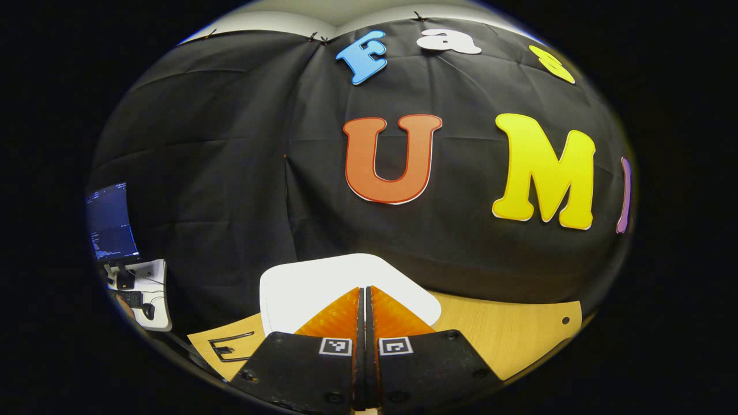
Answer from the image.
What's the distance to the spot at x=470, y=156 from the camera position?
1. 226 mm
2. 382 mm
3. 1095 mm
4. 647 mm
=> 2. 382 mm
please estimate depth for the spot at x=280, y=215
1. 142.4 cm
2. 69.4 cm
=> 2. 69.4 cm
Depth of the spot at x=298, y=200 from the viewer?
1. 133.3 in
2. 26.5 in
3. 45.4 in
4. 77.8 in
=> 2. 26.5 in
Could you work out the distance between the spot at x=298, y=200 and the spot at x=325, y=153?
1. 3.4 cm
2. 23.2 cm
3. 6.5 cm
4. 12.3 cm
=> 2. 23.2 cm
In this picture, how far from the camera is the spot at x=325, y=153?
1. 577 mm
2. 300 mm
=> 1. 577 mm
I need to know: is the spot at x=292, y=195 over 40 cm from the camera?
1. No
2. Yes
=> 2. Yes
